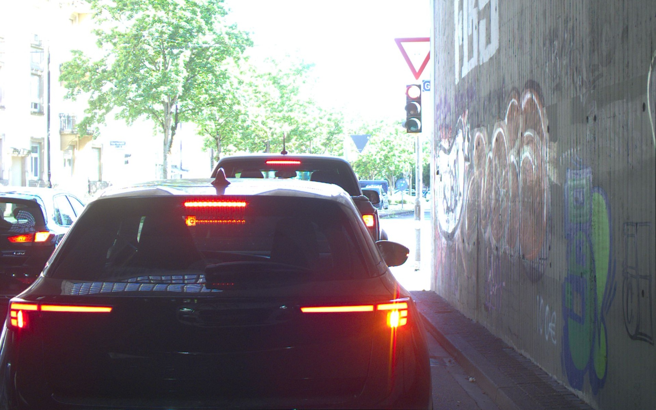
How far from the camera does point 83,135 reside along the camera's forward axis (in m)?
61.8

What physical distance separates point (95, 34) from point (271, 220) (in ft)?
204

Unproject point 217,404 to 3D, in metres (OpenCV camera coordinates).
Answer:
(-0.39, 0.74, 4.27)

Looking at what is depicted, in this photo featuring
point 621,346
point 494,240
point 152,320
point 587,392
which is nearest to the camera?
point 152,320

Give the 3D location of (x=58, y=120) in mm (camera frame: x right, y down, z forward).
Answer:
(-13815, -4143, 60547)

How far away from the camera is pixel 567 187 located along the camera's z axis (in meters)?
8.33

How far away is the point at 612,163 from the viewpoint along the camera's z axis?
23.4ft

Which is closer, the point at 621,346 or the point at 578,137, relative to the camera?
the point at 621,346

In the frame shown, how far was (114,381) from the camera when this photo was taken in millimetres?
4276

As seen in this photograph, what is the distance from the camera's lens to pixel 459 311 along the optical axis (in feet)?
43.9

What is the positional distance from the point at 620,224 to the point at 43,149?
54146 millimetres

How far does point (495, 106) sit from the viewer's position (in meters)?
11.4

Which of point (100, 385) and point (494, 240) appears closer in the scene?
point (100, 385)

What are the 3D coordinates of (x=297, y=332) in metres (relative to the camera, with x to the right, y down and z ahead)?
(-0.11, 0.49, 4.38)

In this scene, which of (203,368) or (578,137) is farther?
(578,137)

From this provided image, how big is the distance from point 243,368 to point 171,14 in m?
50.1

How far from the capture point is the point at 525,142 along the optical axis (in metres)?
9.87

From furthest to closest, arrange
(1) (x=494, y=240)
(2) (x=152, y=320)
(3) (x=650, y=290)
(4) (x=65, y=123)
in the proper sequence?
(4) (x=65, y=123)
(1) (x=494, y=240)
(3) (x=650, y=290)
(2) (x=152, y=320)

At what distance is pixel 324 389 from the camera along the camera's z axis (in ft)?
14.0

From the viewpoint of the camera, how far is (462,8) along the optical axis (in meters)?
13.8

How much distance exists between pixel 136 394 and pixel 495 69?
25.1 ft

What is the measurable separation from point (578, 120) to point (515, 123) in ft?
7.66

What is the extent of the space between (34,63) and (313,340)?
55.6 metres
